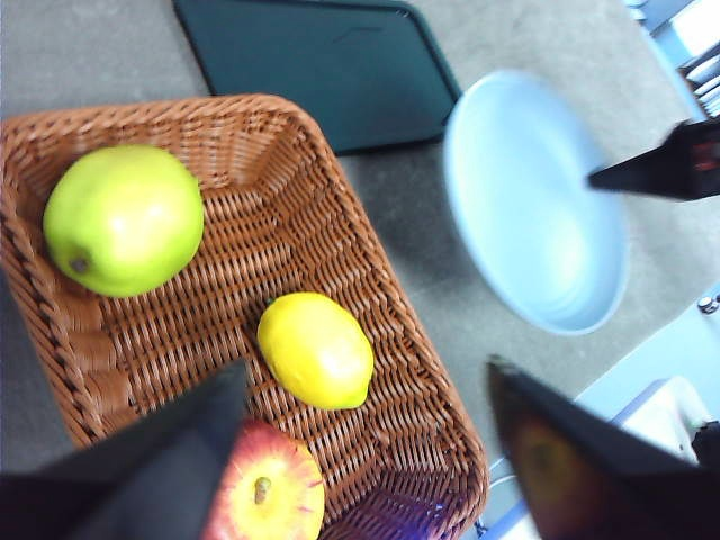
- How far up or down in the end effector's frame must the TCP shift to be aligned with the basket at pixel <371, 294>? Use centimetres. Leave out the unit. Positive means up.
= -6
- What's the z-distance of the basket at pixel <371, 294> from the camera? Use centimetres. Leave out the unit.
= 33
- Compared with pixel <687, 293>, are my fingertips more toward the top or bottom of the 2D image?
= bottom
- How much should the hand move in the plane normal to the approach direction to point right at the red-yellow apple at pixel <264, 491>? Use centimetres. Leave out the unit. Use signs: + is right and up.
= -5, -10
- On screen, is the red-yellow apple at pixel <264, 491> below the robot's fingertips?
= yes
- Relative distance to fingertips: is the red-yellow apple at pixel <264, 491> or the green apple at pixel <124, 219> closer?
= red-yellow apple
